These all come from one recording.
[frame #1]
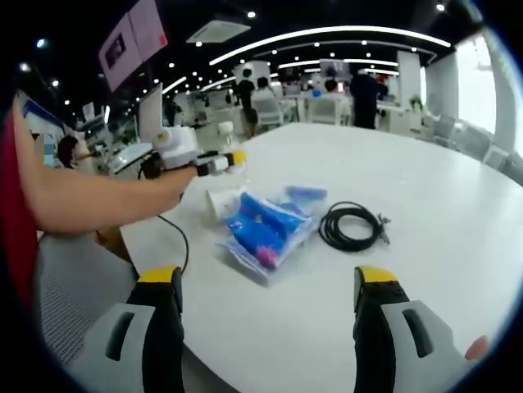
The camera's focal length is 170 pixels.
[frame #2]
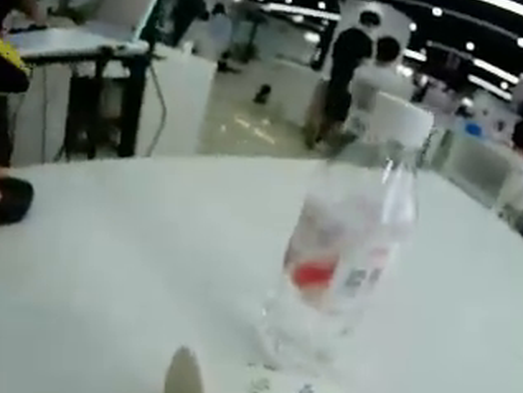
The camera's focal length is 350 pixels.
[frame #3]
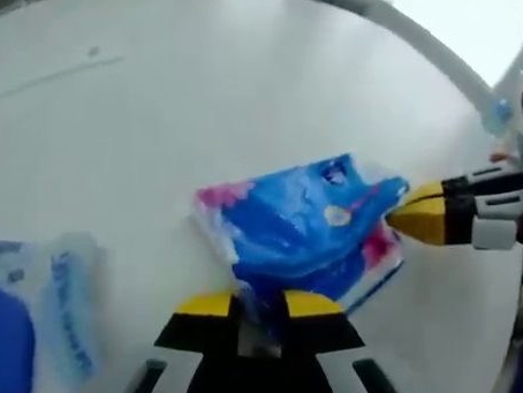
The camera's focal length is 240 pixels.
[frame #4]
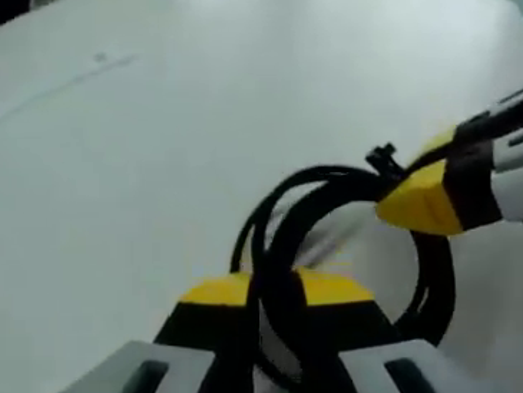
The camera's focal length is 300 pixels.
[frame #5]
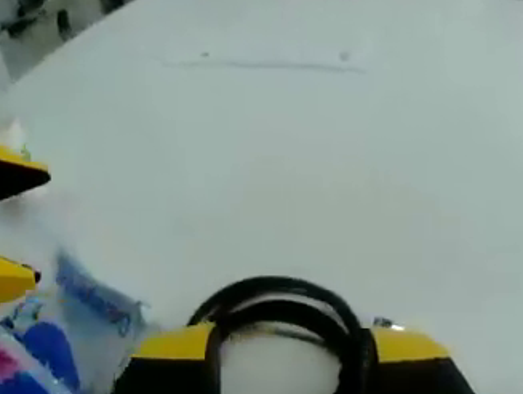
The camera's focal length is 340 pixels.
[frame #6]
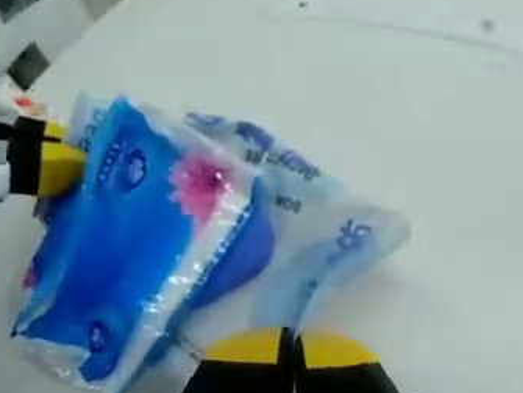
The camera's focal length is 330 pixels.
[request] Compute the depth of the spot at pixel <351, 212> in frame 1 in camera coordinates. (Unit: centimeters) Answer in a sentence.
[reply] The distance from the camera to the spot at pixel <351, 212> in frame 1 comes out to 28.8 cm.
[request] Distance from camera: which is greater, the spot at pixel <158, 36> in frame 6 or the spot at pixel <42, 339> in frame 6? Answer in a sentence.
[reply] Of the spot at pixel <158, 36> in frame 6 and the spot at pixel <42, 339> in frame 6, the one farther from the camera is the spot at pixel <158, 36> in frame 6.
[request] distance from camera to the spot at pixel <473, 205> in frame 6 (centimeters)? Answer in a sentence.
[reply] From the lens, the spot at pixel <473, 205> in frame 6 is about 15.8 cm away.
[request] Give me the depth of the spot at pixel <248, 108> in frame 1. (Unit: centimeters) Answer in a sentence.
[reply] The z-distance from the camera to the spot at pixel <248, 108> in frame 1 is 325.8 cm.
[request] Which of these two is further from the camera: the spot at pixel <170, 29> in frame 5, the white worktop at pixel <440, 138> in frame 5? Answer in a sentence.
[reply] Of the spot at pixel <170, 29> in frame 5 and the white worktop at pixel <440, 138> in frame 5, the one farther from the camera is the spot at pixel <170, 29> in frame 5.
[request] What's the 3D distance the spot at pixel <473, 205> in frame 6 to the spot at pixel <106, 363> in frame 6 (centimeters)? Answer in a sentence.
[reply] The distance of the spot at pixel <473, 205> in frame 6 from the spot at pixel <106, 363> in frame 6 is about 21.6 cm.
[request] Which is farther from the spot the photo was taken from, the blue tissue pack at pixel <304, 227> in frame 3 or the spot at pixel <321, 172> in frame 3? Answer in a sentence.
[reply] Between the blue tissue pack at pixel <304, 227> in frame 3 and the spot at pixel <321, 172> in frame 3, the one lying at greater depth is the spot at pixel <321, 172> in frame 3.
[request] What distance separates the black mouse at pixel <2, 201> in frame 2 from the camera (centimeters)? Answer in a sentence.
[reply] The camera sees the black mouse at pixel <2, 201> in frame 2 at a depth of 24.3 cm.
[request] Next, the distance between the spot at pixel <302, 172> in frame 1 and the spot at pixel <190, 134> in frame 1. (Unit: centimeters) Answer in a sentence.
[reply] The distance from the spot at pixel <302, 172> in frame 1 to the spot at pixel <190, 134> in frame 1 is 32.2 cm.
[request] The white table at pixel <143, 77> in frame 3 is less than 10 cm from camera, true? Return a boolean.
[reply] false
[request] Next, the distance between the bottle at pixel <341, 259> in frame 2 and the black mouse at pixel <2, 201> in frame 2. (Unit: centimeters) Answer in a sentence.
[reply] In the real scene, the bottle at pixel <341, 259> in frame 2 and the black mouse at pixel <2, 201> in frame 2 are separated by 27.6 cm, point to point.
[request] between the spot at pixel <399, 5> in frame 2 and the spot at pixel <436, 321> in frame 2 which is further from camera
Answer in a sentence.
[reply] Between the spot at pixel <399, 5> in frame 2 and the spot at pixel <436, 321> in frame 2, the more distant from the lens is the spot at pixel <399, 5> in frame 2.
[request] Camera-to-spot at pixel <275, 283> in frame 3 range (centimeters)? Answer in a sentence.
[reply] The distance between the lens and the spot at pixel <275, 283> in frame 3 is 11.1 cm.
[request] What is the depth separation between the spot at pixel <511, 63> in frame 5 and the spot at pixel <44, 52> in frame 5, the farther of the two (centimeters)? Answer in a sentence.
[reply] The spot at pixel <44, 52> in frame 5 sits deeper in the scene than the spot at pixel <511, 63> in frame 5, by 311.4 cm.
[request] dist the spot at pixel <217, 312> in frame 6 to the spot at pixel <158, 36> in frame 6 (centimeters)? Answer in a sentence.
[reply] The segment joining the spot at pixel <217, 312> in frame 6 and the spot at pixel <158, 36> in frame 6 has a length of 37.8 cm.
